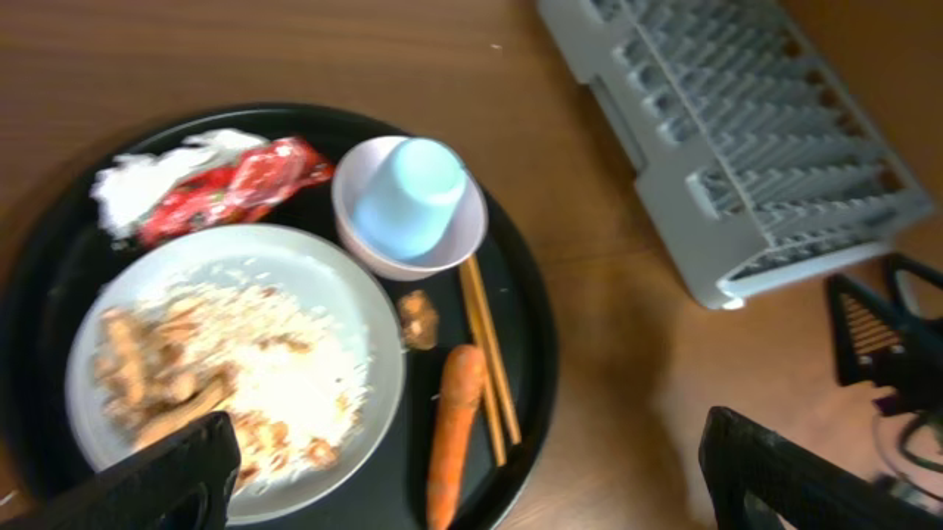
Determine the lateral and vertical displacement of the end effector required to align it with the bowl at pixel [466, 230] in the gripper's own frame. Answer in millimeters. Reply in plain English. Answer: To center the bowl at pixel [466, 230] on the tool axis, the gripper moves 5mm to the left and 72mm down.
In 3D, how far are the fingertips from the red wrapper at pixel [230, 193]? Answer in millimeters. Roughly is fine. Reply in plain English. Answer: Around 305mm to the red wrapper at pixel [230, 193].
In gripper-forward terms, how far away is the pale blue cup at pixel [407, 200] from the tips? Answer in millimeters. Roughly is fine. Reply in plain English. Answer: The pale blue cup at pixel [407, 200] is 243mm ahead.
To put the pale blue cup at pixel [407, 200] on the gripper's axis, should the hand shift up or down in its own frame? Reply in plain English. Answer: In gripper coordinates, pointing straight at the pale blue cup at pixel [407, 200] requires the gripper to move down.
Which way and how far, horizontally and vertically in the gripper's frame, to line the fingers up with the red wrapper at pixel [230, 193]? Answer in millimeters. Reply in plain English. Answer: To center the red wrapper at pixel [230, 193] on the tool axis, the gripper moves 170mm to the left and 30mm down.
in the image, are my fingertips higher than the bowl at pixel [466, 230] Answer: No.
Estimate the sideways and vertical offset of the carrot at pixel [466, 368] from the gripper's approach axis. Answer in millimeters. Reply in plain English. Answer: Aligning the claw with the carrot at pixel [466, 368] in gripper coordinates takes 4mm to the left and 146mm down.
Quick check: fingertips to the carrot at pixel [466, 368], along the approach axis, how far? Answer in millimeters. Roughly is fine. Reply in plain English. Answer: Around 206mm forward.
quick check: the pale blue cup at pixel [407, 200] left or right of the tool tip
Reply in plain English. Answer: Pretty sure it's left.
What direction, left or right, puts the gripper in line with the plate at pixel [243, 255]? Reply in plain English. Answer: Left!
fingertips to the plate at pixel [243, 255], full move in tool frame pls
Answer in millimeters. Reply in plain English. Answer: In the end effector's own frame, reaching the plate at pixel [243, 255] takes a move of 159mm to the left, 68mm down and 231mm forward.
